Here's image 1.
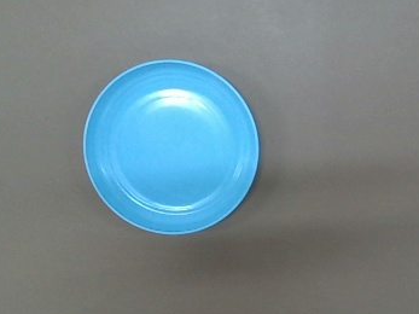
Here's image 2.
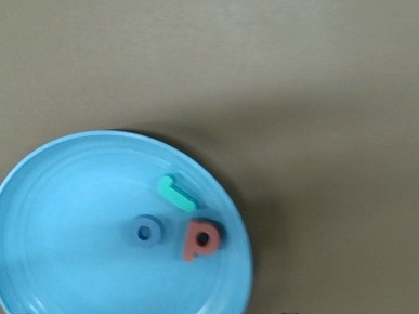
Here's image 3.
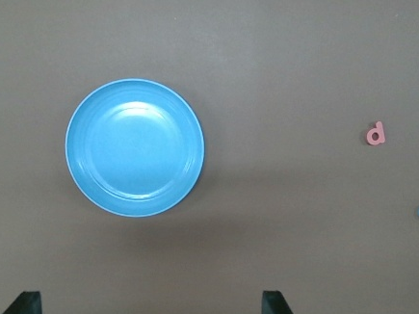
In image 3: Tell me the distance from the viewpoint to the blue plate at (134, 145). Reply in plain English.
The camera depth at the blue plate at (134, 145) is 0.540 meters.

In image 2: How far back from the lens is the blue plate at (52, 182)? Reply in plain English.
The blue plate at (52, 182) has a depth from the camera of 0.302 meters.

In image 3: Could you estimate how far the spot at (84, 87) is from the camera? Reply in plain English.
The spot at (84, 87) has a depth from the camera of 0.529 meters.

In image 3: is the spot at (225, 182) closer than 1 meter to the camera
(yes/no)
yes

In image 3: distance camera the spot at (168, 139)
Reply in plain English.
The camera sees the spot at (168, 139) at a depth of 0.540 meters.

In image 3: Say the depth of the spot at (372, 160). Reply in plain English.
Seen from the camera, the spot at (372, 160) lies at a depth of 0.571 meters.

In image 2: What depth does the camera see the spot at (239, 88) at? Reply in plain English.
The camera sees the spot at (239, 88) at a depth of 0.289 meters.

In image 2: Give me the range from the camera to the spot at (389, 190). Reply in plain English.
The distance from the camera to the spot at (389, 190) comes out to 0.299 meters.

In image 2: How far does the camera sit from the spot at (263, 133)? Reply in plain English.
The spot at (263, 133) sits 0.295 meters from the camera.

